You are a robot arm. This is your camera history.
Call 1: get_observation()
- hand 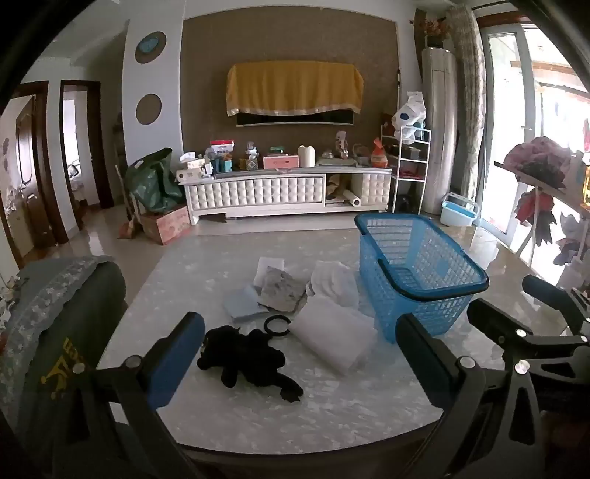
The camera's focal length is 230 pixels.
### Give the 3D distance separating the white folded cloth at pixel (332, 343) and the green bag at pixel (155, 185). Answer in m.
1.57 meters

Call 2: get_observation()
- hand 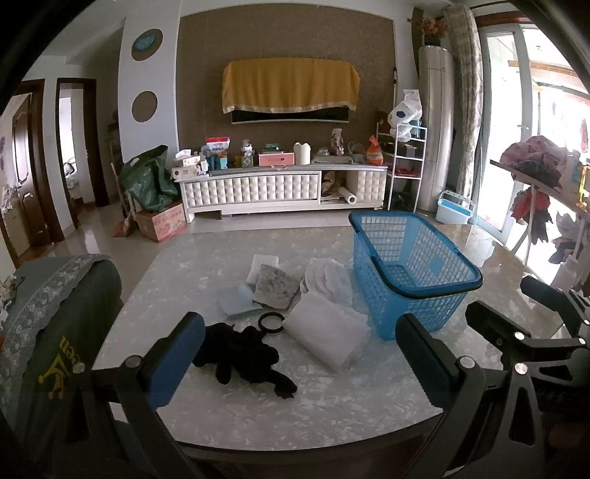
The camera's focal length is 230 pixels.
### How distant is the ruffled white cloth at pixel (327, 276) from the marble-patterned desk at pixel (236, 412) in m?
0.30 meters

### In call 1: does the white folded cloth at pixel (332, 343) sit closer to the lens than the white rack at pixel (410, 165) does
yes

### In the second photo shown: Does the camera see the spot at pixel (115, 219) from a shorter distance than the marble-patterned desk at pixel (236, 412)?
no

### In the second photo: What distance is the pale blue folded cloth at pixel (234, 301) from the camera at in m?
0.41 meters

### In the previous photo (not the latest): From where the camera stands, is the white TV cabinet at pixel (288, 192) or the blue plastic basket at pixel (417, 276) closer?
the blue plastic basket

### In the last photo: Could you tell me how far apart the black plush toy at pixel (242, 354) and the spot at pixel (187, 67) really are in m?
2.18 meters

